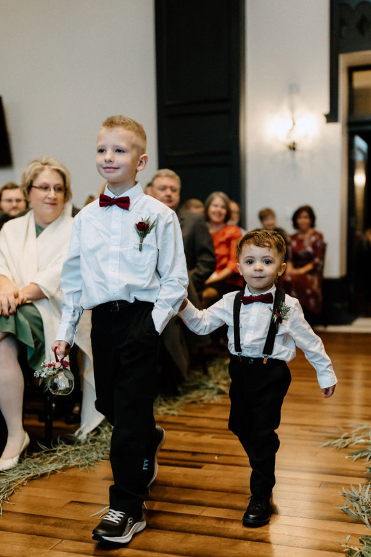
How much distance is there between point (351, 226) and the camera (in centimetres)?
783

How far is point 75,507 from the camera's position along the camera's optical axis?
241cm

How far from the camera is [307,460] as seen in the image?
291 centimetres

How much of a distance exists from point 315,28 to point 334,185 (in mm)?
1851

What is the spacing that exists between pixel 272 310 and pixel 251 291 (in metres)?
0.14

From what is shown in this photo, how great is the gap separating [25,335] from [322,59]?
18.9 ft

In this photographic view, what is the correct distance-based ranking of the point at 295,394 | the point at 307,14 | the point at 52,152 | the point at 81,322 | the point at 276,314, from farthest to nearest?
the point at 52,152 → the point at 307,14 → the point at 295,394 → the point at 81,322 → the point at 276,314

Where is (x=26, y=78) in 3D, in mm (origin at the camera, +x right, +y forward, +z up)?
(-2220, 8758, 2792)

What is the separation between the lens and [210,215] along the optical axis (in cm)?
552

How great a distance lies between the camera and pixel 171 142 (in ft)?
25.8

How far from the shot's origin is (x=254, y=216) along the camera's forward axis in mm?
7708

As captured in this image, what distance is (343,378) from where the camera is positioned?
4670 millimetres

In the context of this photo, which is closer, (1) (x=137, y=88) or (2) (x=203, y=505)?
(2) (x=203, y=505)

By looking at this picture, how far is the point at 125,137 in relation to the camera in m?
2.16

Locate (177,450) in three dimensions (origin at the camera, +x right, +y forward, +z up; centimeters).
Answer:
(-4, 309, -85)

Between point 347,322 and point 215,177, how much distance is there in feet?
7.81

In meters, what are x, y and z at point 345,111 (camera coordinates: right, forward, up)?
(1.95, 7.64, 2.03)

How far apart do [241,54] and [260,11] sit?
0.58m

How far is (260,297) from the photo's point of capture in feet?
7.51

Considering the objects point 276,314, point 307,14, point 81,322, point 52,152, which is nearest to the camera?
point 276,314

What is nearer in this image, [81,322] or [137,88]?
[81,322]

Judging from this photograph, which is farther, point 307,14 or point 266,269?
point 307,14

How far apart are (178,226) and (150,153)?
19.9 feet
